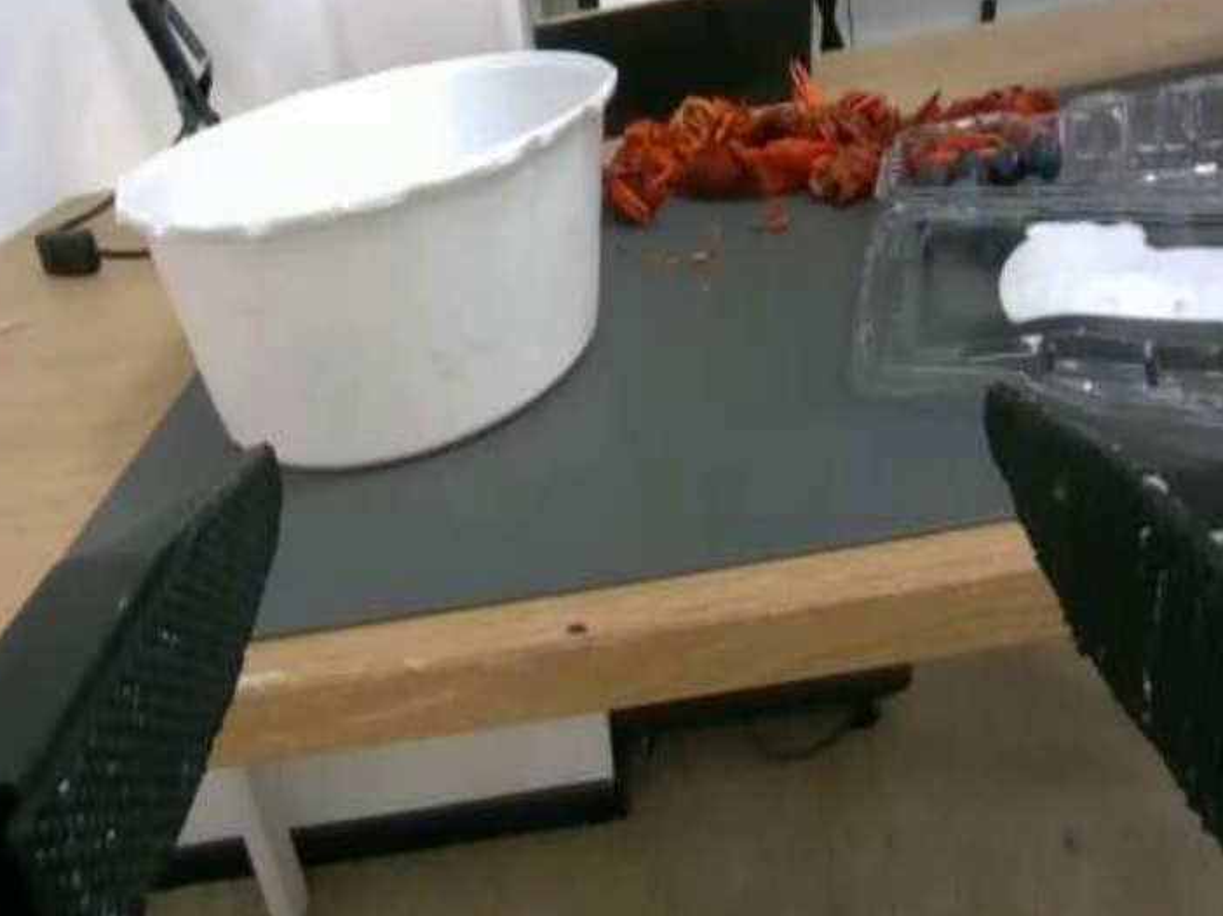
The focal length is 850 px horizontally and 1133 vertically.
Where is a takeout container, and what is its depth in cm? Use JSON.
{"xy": [375, 244], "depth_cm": 30.0}
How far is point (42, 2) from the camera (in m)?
0.817
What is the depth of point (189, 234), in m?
0.304
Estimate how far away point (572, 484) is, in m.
0.313
